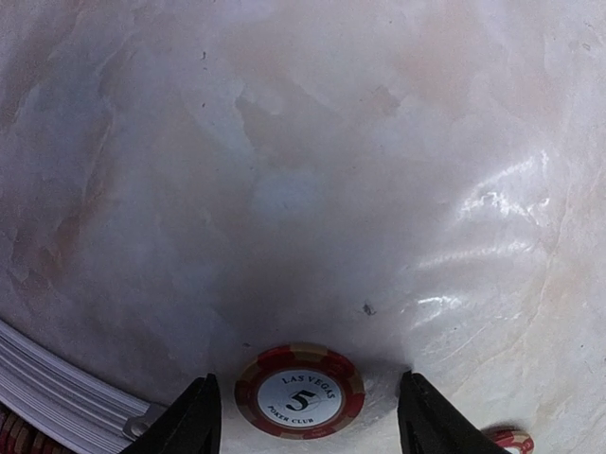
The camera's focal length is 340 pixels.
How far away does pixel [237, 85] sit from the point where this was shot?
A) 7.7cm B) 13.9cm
A
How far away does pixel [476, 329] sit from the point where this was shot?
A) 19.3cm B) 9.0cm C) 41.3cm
B
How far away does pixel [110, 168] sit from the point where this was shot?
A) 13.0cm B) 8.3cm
B
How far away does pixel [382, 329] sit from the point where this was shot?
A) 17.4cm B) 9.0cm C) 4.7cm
B
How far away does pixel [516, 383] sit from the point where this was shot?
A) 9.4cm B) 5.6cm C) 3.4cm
A
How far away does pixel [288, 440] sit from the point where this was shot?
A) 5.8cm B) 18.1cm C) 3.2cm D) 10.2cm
D
